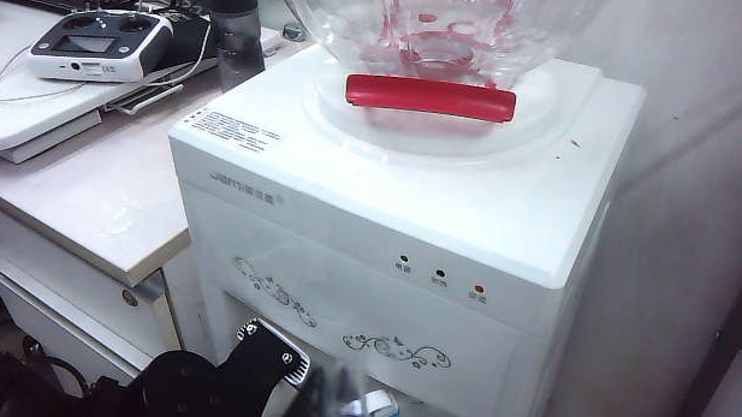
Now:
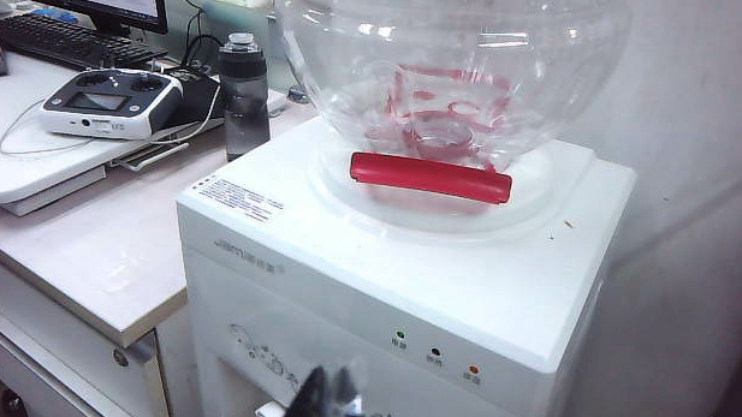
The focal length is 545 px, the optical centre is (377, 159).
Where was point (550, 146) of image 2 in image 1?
[555, 65]
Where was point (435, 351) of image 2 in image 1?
[440, 272]
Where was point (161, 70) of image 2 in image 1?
[149, 10]
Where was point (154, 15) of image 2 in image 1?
out of view
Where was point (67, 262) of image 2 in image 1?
[68, 207]
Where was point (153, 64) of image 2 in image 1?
[140, 5]
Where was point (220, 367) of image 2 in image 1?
[226, 300]
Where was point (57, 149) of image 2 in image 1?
[48, 95]
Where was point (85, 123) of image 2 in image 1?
[75, 66]
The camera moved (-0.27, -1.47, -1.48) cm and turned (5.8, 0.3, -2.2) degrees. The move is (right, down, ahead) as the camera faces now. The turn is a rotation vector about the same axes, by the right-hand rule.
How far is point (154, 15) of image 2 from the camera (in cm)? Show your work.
Match in image 1: out of view, so can't triangulate
Depth ≈ 97.6 cm
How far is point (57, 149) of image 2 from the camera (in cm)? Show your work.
Match in image 1: (48, 95)
Lens distortion: small
With the camera's turn undone = (48, 95) rotated by (-5.8, -0.3, 2.2) degrees = (48, 138)
Shift in y = 138 − 149 = -11 px
Pixels from centre = 138 − 159 = -21 px
Depth = (focal length × move down − pixels from centre × move ahead) / shift = (545 × (-1.47) − (-21) × (-1.48)) / (-11) = (-801.15 − 31.08) / (-11) = -832.23 / (-11) = 75.7 cm
